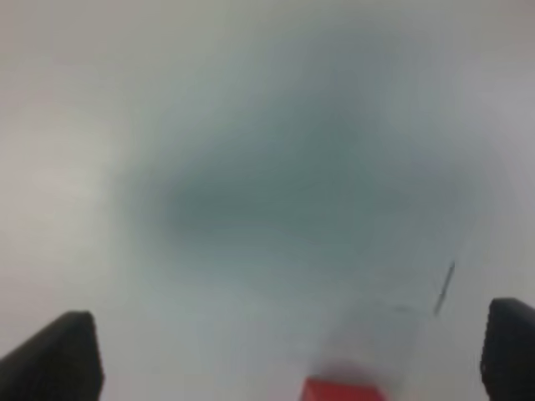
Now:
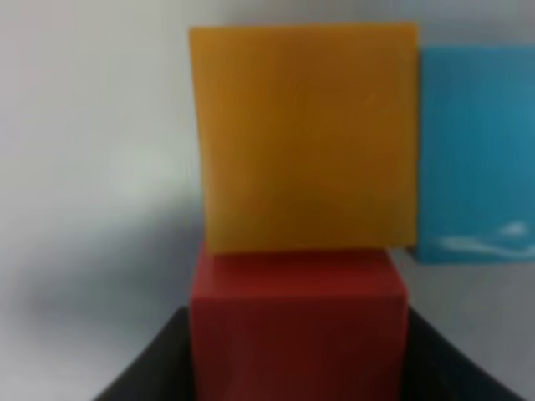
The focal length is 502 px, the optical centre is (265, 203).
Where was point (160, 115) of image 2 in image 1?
out of view
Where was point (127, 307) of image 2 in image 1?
out of view
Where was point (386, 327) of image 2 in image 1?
out of view
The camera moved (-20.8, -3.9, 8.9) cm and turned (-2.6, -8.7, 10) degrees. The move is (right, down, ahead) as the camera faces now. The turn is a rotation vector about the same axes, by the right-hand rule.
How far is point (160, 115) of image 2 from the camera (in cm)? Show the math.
In image 1: out of view, so can't triangulate
Depth ≈ 12.6 cm
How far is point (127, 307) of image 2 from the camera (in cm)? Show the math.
In image 1: out of view, so can't triangulate
Depth ≈ 13.5 cm
